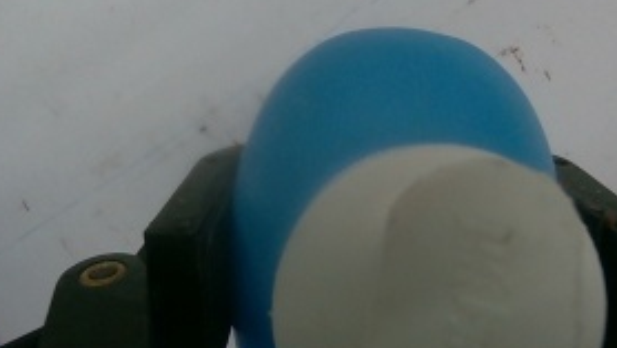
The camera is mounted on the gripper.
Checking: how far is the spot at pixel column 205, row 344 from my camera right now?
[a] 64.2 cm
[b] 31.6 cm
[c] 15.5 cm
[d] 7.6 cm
[d] 7.6 cm

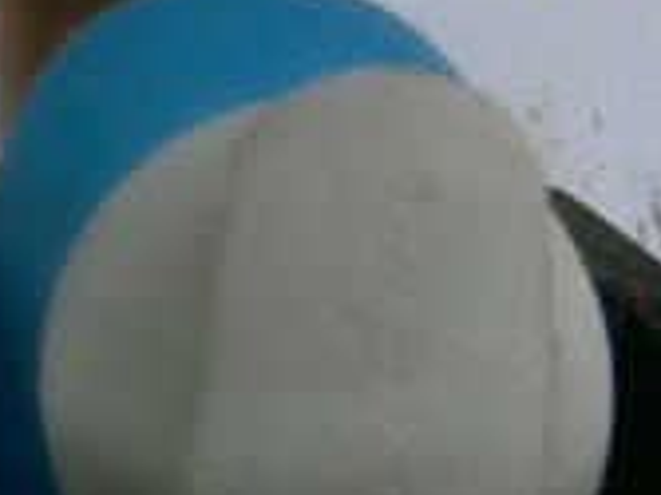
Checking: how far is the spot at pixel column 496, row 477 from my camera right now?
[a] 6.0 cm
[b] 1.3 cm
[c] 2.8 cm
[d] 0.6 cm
[a] 6.0 cm

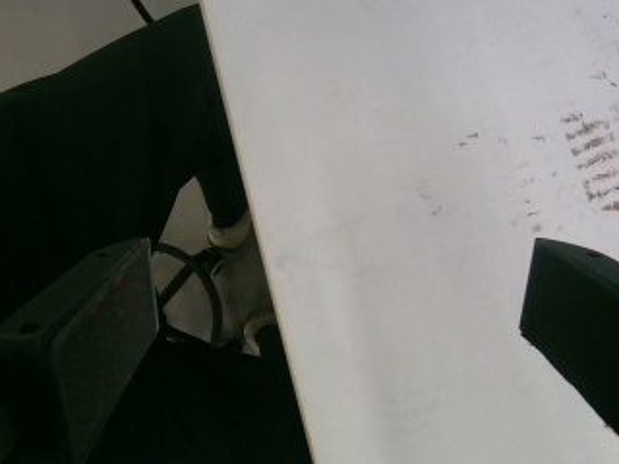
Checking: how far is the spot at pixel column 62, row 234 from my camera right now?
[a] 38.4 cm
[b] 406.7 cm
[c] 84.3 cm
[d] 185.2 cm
[a] 38.4 cm

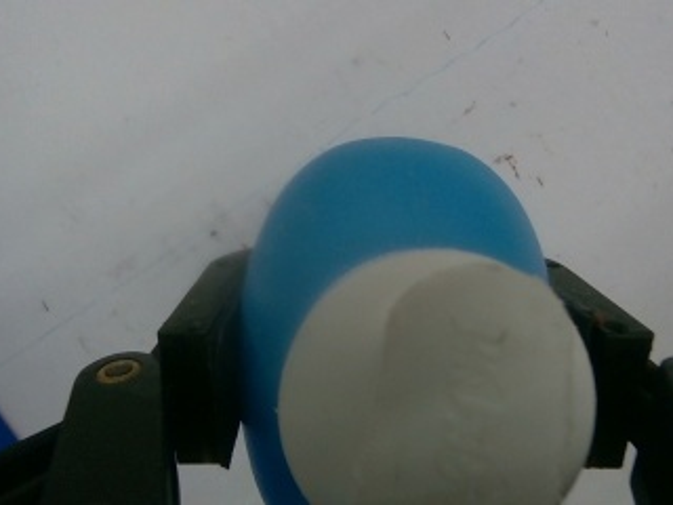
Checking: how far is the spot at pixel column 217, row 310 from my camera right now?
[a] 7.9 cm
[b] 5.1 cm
[a] 7.9 cm

